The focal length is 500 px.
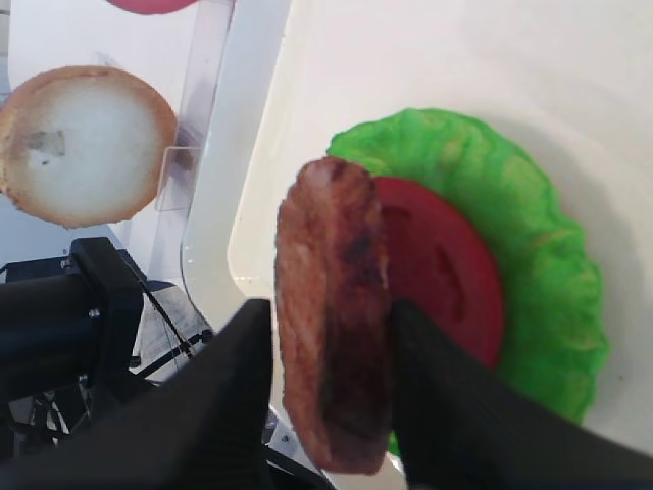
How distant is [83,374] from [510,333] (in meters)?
0.407

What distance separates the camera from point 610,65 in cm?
14.0

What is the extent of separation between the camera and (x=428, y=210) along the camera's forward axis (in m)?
0.153

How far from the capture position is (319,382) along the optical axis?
112 millimetres

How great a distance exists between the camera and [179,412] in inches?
2.80

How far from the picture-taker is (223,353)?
0.296ft

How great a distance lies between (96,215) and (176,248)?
0.057 m

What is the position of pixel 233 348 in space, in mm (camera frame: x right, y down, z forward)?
(-18, 22, 92)

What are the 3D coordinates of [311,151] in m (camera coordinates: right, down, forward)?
(-0.008, -0.036, 0.233)

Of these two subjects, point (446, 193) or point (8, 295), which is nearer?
point (446, 193)

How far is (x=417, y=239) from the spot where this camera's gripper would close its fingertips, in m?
0.049

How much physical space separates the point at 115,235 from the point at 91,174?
6.06 inches

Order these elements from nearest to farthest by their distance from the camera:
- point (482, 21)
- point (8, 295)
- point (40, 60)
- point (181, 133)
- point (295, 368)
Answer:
point (295, 368)
point (482, 21)
point (181, 133)
point (8, 295)
point (40, 60)

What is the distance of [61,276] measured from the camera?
0.442m

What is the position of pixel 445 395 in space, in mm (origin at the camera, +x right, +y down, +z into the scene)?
(18, 26, 77)

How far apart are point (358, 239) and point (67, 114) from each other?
0.212m

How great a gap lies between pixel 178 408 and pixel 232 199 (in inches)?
8.31

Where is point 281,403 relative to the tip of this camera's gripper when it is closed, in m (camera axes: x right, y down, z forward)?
(-0.023, 0.059, 0.118)

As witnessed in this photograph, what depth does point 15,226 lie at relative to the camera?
892 millimetres

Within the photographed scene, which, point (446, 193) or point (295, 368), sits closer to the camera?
point (295, 368)

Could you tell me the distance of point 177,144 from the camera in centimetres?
30.1

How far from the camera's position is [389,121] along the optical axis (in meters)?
0.171

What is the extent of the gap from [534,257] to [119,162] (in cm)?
23.5

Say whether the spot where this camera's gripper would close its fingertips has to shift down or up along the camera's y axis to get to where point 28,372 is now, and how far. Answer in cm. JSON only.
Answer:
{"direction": "down", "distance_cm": 8.9}

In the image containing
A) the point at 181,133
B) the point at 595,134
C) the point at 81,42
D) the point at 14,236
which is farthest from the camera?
the point at 14,236

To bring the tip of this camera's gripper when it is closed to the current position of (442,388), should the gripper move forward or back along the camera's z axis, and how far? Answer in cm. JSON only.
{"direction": "back", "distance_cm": 4.4}
